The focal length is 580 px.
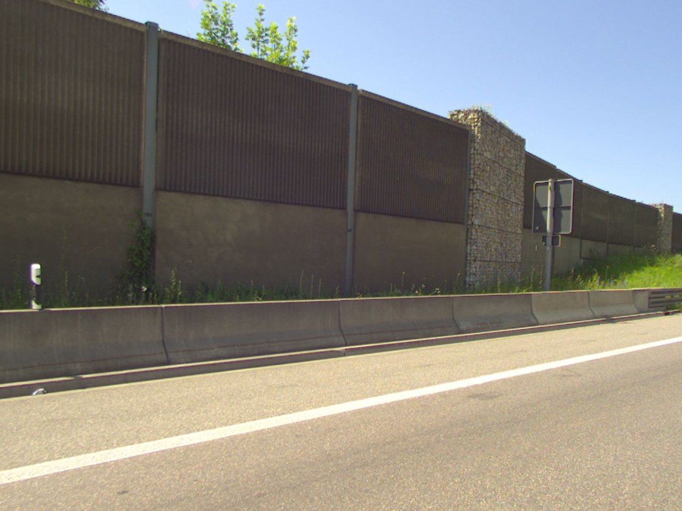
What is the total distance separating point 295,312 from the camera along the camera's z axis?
32.6 ft

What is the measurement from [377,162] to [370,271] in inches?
101

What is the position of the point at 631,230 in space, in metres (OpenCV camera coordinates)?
(17.68, -1.45, 36.35)

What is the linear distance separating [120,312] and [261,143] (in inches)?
200

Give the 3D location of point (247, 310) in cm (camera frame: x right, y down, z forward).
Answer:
(-153, 86, 929)

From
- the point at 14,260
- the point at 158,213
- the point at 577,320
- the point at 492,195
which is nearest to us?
the point at 14,260

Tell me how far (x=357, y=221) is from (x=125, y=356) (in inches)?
280

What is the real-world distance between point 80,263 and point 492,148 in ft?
42.4

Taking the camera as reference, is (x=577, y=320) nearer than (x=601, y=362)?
No

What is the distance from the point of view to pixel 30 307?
8.67m

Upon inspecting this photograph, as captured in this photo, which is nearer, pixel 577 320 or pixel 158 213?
pixel 158 213

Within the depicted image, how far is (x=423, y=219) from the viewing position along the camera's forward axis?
612 inches

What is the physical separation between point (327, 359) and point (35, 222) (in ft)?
16.6

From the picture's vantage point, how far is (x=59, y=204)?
29.8ft

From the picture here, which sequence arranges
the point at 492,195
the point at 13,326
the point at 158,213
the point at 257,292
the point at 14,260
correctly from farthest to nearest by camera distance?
1. the point at 492,195
2. the point at 257,292
3. the point at 158,213
4. the point at 14,260
5. the point at 13,326

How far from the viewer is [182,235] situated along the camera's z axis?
1058 cm

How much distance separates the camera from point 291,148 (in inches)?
481

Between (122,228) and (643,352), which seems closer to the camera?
(122,228)

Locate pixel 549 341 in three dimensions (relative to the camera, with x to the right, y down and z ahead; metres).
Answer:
(4.35, 1.73, 12.32)

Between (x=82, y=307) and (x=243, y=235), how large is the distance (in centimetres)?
359

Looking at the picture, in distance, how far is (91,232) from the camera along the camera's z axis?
30.9 ft

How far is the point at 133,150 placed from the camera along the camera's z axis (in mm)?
9961

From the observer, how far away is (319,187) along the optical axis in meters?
12.8
